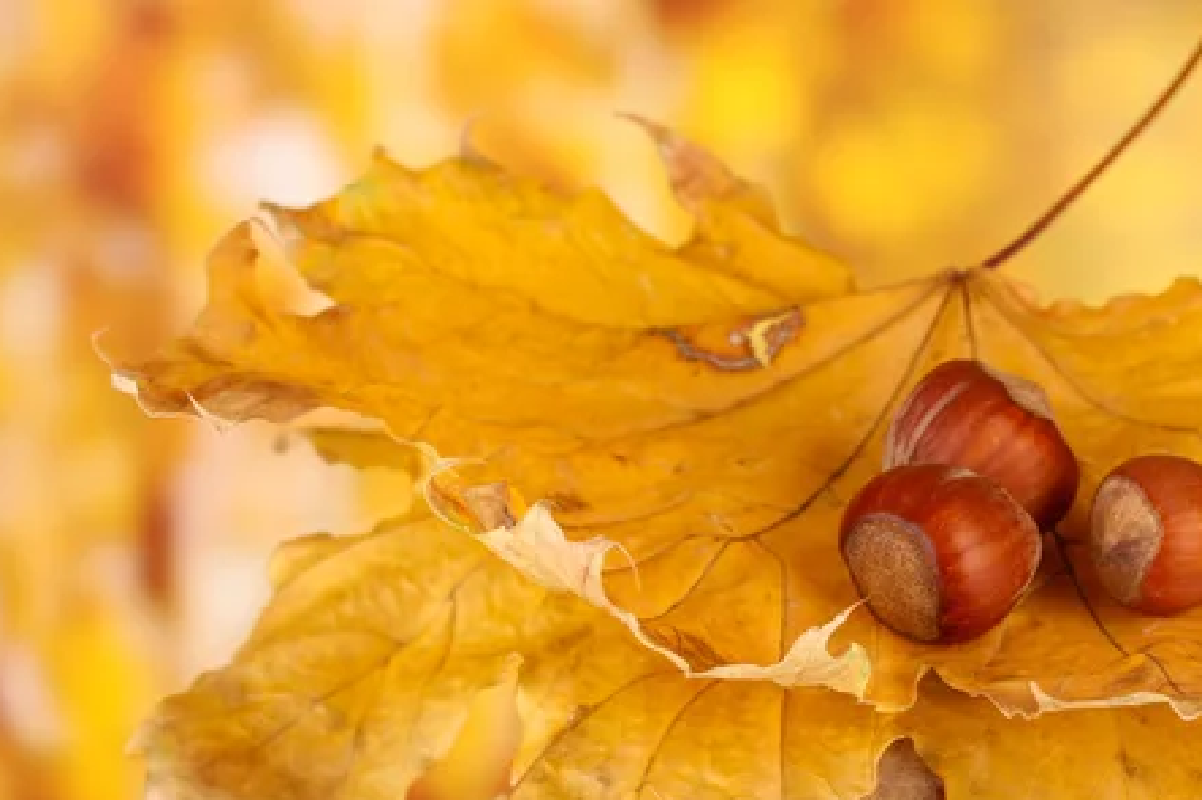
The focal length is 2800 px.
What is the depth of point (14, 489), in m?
0.437
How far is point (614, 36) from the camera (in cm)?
42.2
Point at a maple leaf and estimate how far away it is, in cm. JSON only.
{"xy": [796, 416], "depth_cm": 30.8}
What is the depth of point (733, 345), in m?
0.310
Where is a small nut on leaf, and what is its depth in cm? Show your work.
Position in the image: (940, 551)
Endpoints: (842, 519), (1029, 581)
Size in pixels = sqrt((1029 - 842)^2 + (581 - 519)^2) = 197 px
Real size: about 1.9 cm
Distance from the camera = focal length * real size / size in pixels = 2800 * 1.9 / 197 = 27.0 cm
